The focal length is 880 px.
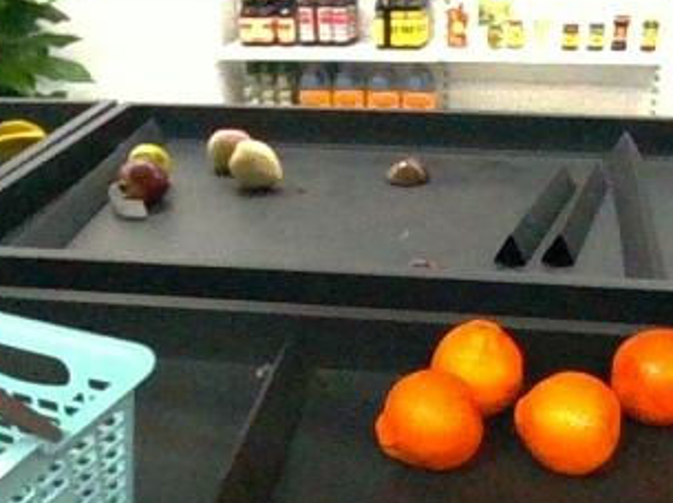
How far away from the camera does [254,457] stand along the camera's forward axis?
761mm

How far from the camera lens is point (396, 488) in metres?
0.780

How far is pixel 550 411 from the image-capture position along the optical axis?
77.1 cm

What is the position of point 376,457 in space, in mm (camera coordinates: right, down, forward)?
(38, 200, 836)

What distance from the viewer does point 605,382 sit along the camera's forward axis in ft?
2.917

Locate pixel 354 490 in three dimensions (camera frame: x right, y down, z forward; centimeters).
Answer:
(1.6, 21.8, 78.3)

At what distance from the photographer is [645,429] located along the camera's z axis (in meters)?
0.840

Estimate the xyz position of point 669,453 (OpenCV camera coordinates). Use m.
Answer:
(0.318, 0.191, 0.804)

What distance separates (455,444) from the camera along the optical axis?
77.5 centimetres

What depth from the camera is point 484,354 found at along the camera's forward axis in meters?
0.840

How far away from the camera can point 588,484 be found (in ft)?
2.527

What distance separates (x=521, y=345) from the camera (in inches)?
35.28
